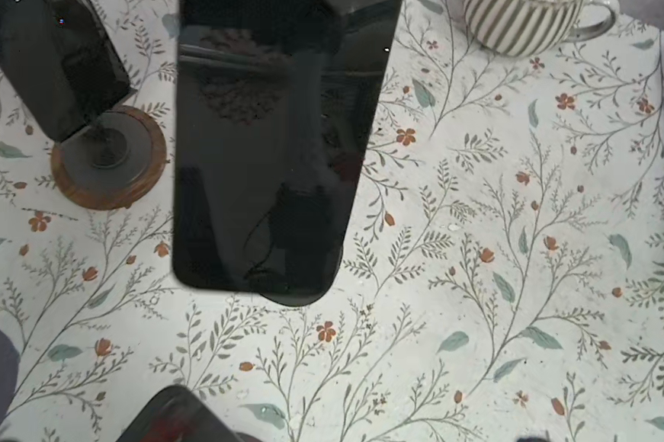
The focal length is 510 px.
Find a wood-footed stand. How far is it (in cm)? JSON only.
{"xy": [100, 186], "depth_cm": 41.0}
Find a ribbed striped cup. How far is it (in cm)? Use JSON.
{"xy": [527, 1], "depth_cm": 44.1}
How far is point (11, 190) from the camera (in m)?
0.415
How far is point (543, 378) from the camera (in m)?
0.369
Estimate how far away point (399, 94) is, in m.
0.480
